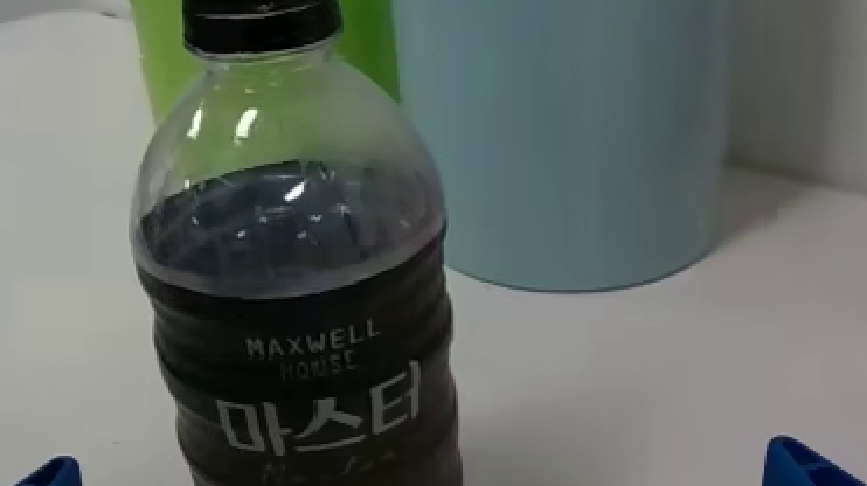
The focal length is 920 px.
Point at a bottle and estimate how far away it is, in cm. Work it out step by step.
Position in the image: (288, 251)
Edges: (155, 312), (444, 292)
Apparent span = sqrt((444 - 155)^2 + (312 - 292)^2) = 290 px
Physical span: about 6.0 cm
Distance from the camera = focal length * physical span / apparent span = 920 * 6.0 / 290 = 19.0 cm
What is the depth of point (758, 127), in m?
0.49
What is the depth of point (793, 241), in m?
0.42
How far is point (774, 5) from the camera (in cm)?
45.7
